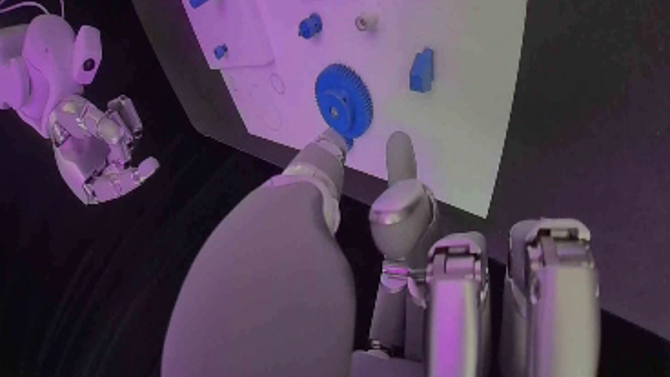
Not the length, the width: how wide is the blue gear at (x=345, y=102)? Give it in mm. My estimate is 59 mm.
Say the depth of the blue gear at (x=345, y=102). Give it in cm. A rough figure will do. Around 21 cm.
